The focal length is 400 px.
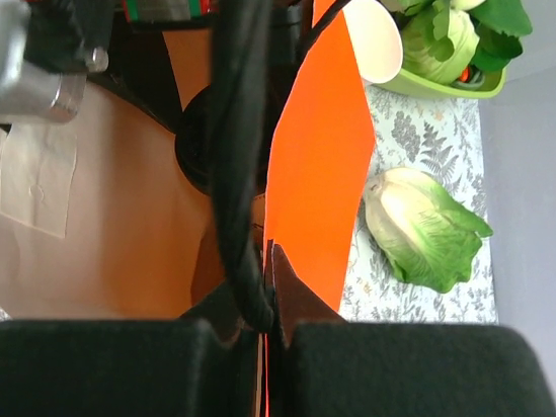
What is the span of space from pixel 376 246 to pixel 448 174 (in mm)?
192

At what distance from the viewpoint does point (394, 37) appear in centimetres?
41.9

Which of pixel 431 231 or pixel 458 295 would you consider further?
pixel 458 295

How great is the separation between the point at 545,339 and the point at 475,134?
0.34 m

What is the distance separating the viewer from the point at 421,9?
1.496 ft

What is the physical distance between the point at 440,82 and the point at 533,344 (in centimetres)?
43.8

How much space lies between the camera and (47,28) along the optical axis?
0.09 m

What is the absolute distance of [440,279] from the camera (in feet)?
1.66

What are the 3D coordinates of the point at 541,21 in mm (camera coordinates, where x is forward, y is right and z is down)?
(619, 411, -292)

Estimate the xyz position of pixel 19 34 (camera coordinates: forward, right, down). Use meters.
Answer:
(0.085, -0.057, -0.038)

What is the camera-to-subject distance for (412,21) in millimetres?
463

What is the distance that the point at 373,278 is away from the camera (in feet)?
1.70

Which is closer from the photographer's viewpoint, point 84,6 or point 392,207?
point 84,6

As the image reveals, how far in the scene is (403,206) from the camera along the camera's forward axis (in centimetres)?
45.4

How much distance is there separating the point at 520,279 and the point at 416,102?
33.1cm

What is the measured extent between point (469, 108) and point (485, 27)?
0.17m

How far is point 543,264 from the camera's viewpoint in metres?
0.62

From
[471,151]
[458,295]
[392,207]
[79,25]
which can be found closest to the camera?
[79,25]

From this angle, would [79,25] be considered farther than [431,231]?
No

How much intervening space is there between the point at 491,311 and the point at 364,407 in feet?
2.36

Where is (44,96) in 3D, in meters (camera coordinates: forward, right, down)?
(0.095, -0.058, -0.028)

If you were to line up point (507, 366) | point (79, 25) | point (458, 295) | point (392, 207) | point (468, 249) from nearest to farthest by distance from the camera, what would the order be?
point (507, 366) < point (79, 25) < point (392, 207) < point (468, 249) < point (458, 295)

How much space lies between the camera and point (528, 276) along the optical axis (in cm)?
63.5
